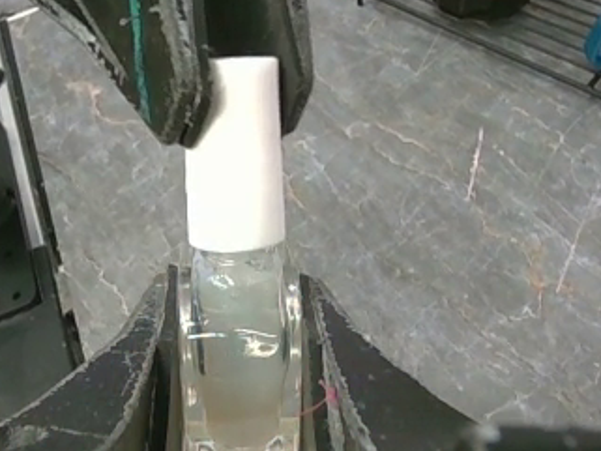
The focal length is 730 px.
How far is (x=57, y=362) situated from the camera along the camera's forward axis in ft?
1.634

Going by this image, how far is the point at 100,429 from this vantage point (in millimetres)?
77

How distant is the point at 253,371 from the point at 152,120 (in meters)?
0.044

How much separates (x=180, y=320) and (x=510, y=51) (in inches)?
20.84

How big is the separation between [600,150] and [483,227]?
0.108m

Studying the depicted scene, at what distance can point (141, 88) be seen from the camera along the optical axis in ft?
0.373

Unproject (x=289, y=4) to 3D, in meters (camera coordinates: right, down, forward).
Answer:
(-0.002, -0.036, 0.117)

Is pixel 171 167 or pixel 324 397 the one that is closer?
pixel 324 397

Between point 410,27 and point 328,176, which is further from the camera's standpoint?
point 410,27

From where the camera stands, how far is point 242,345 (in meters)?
0.121

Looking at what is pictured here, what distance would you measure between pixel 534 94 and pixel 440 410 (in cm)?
52.4

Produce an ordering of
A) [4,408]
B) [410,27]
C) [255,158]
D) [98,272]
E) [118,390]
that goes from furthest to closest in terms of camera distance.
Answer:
[410,27] → [98,272] → [4,408] → [255,158] → [118,390]

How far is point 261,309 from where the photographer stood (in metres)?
0.121

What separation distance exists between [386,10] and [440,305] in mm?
290

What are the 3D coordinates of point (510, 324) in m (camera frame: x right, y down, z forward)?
(0.133, 0.063, 0.476)

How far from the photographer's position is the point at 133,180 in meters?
0.579

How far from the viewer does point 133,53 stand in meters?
0.114

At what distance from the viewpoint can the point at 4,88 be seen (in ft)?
2.122

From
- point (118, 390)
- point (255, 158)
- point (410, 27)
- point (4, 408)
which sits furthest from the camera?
point (410, 27)

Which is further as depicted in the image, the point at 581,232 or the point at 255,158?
the point at 581,232

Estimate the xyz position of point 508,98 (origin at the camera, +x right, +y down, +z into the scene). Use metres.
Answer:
(0.161, -0.099, 0.575)

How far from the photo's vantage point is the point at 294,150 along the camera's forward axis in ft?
1.881

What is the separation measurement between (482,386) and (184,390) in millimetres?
366
